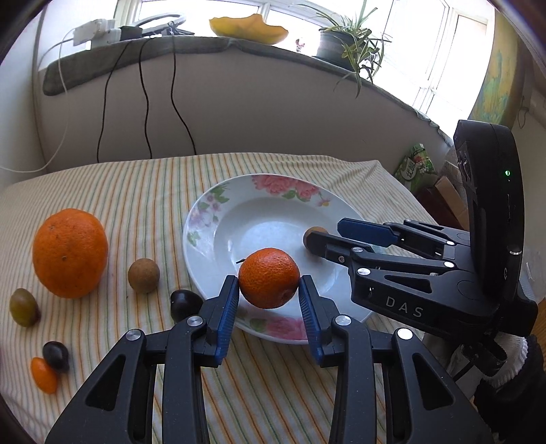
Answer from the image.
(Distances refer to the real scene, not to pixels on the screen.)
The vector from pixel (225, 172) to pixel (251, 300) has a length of 0.199m.
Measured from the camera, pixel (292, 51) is 0.330m away.
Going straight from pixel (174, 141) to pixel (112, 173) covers 0.212m.
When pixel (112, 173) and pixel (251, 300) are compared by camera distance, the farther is pixel (112, 173).
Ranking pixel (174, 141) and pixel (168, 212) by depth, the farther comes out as pixel (174, 141).
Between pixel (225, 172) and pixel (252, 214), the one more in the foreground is pixel (252, 214).
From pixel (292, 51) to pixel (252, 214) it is 0.390m.
